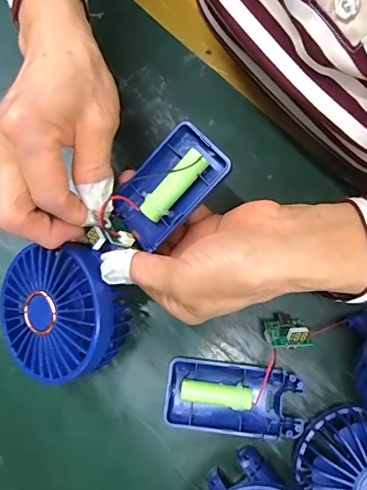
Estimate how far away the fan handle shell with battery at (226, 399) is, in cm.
28.7
